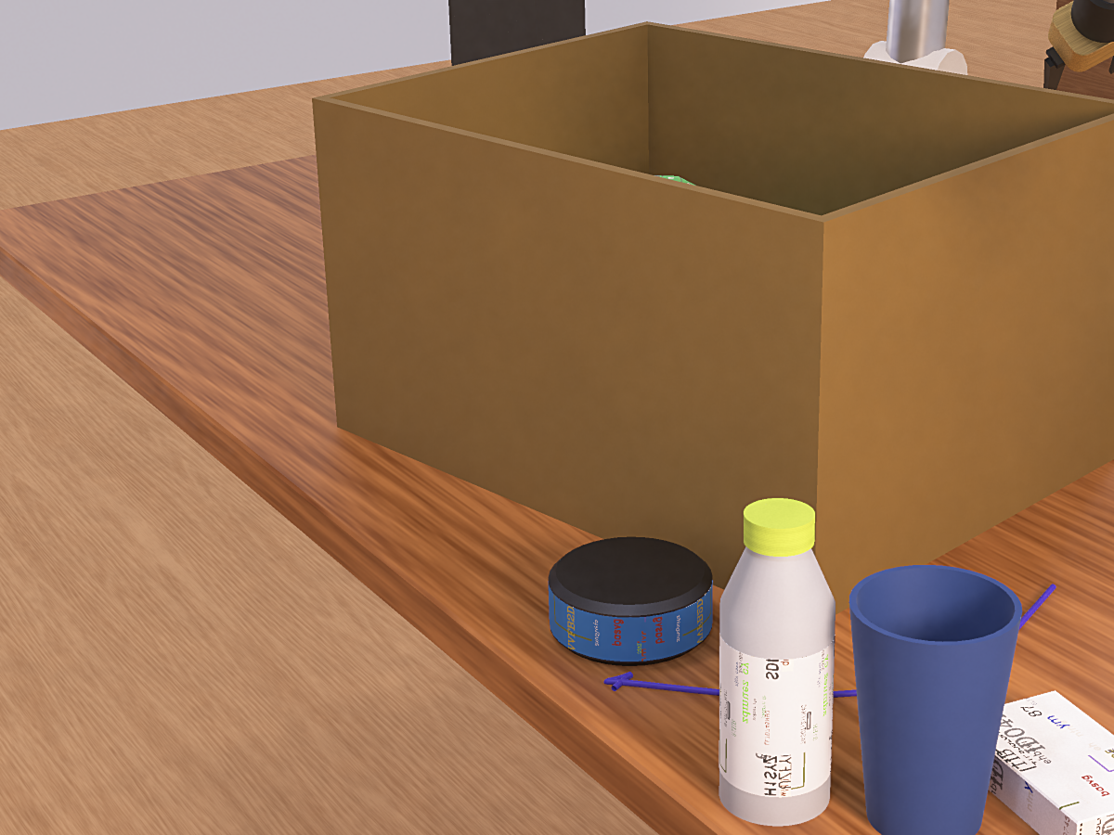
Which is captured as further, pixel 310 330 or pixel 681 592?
pixel 310 330

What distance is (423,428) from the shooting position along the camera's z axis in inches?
47.99

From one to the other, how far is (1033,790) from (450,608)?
34.0cm

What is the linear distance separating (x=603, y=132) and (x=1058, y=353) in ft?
1.305

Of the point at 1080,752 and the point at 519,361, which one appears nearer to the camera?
the point at 1080,752

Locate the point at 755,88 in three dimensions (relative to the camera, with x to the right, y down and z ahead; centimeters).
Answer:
(13.5, -22.4, 132.9)

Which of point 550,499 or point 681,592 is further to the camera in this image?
point 550,499

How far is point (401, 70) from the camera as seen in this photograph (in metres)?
5.927

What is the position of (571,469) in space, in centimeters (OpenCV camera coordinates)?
(0.8, 3.0, 112.7)

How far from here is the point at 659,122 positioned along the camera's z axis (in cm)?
140.3

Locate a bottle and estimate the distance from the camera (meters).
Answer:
(776, 671), 0.827 meters

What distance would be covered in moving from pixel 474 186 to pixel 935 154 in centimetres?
31.3

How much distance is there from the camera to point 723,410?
3.354ft

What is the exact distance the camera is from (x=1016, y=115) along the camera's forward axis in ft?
3.890

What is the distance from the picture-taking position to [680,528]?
1.073 m

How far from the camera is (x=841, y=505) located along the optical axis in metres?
1.009

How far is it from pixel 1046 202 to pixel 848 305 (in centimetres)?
17.4

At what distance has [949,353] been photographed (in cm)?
104.4
